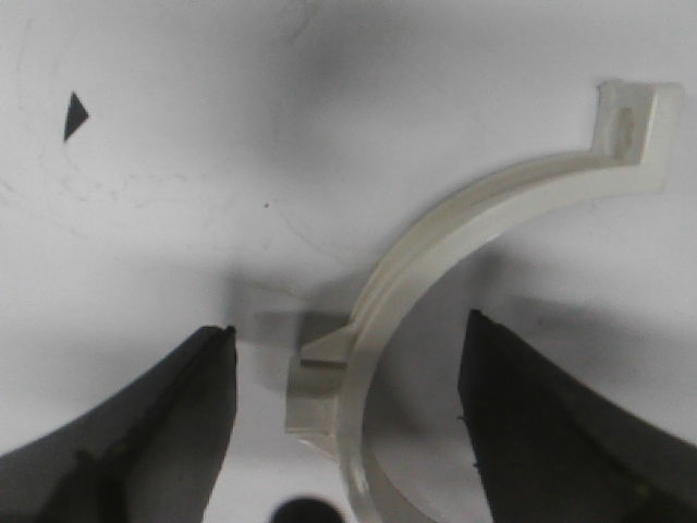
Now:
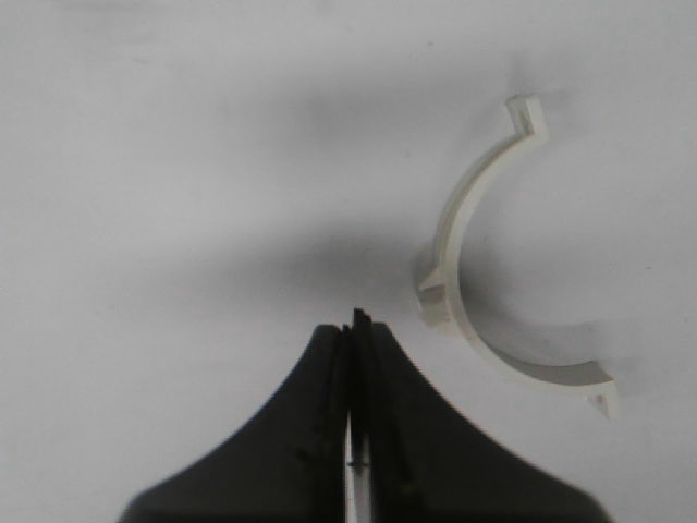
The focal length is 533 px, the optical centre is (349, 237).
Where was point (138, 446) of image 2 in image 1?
out of view
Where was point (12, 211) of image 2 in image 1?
out of view
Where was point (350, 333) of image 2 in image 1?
on the gripper
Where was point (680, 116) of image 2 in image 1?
out of view
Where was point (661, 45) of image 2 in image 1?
out of view
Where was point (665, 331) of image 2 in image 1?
out of view
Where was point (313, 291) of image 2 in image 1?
out of view
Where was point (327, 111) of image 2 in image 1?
out of view
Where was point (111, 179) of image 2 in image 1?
out of view
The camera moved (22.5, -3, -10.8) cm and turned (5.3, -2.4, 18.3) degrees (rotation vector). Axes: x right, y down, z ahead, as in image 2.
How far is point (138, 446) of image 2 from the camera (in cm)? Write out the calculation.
Match in image 1: out of view, so can't triangulate
Estimated depth ≈ 25.4 cm
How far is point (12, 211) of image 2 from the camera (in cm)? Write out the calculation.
Match in image 1: out of view, so can't triangulate
Estimated depth ≈ 23.3 cm
